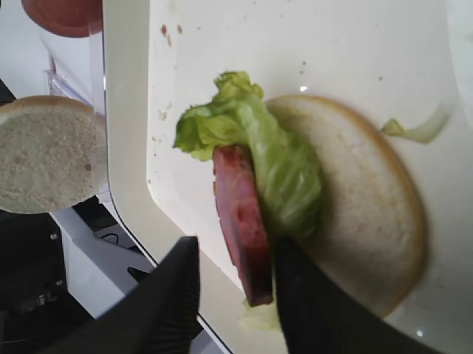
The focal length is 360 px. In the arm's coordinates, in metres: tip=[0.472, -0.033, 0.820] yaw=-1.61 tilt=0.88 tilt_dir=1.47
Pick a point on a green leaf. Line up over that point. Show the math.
Green leaf: pixel (259, 147)
Going straight down, the gripper lands at: (237, 265)
Offset right in the picture ≈ -0.003 m
Offset up in the picture ≈ 0.038 m
Picture right, in the arm's axes = (cos(yaw), sin(yaw)) = (cos(-1.61), sin(-1.61)) = (-0.039, -0.999)
Picture up, in the arm's axes = (-sin(yaw), cos(yaw)) = (0.999, -0.039)
Move = offset right * picture right + offset up * picture up = -0.003 * (-0.039, -0.999) + 0.038 * (0.999, -0.039) = (0.038, 0.002) m
Target = tip + move = (0.472, -0.033) + (0.038, 0.002) = (0.510, -0.031) m
Length of the move = sqrt(0.038^2 + 0.002^2) = 0.038 m
Lined up before the move (within 0.02 m)? 0.038 >= 0.02, so no
